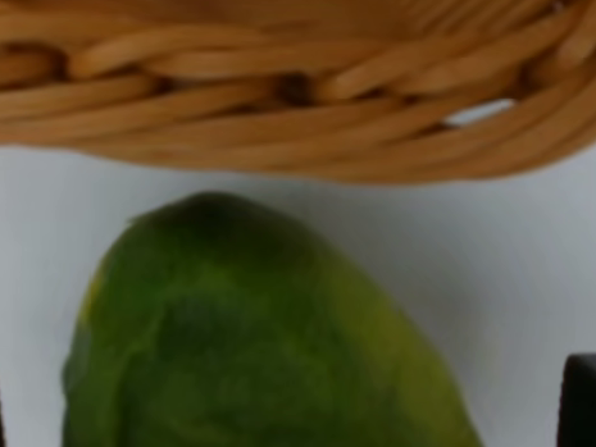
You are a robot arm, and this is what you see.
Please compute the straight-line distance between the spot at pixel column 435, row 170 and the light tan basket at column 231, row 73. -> roughly 2.4 cm
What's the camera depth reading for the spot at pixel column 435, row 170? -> roughly 8.2 cm
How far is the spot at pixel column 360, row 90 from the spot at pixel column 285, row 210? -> roughly 6.7 cm
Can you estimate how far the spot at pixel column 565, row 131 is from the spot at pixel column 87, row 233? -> roughly 9.2 cm
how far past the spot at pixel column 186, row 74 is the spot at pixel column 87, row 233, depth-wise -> roughly 6.4 cm
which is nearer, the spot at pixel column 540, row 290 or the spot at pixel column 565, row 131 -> the spot at pixel column 565, row 131
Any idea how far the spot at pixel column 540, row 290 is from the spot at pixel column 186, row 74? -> roughly 9.3 cm
